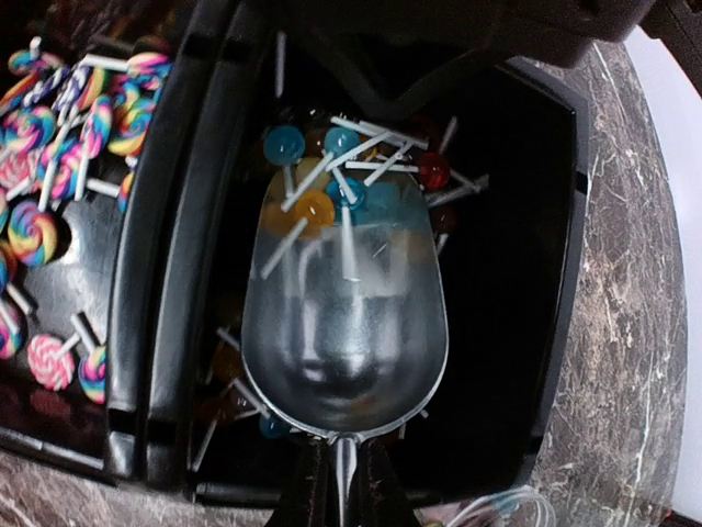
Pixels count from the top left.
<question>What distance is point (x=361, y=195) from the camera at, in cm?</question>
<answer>13.6 cm</answer>
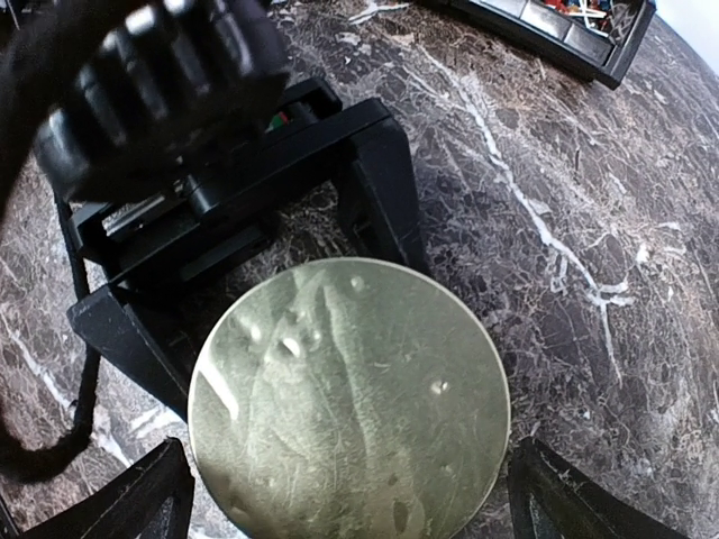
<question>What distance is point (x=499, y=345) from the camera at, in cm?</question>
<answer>16.4 cm</answer>
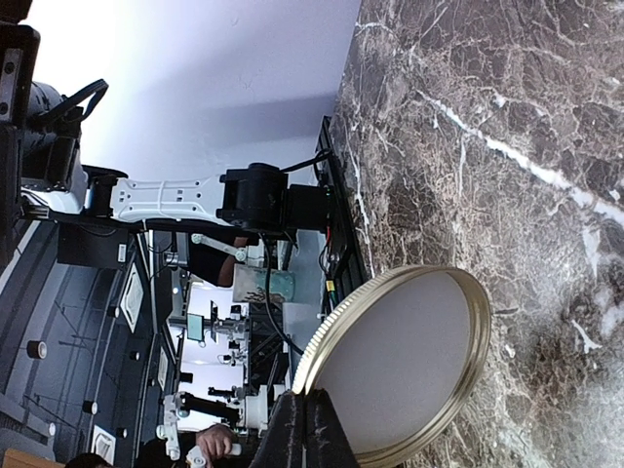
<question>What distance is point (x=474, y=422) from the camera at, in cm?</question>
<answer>14.9 cm</answer>
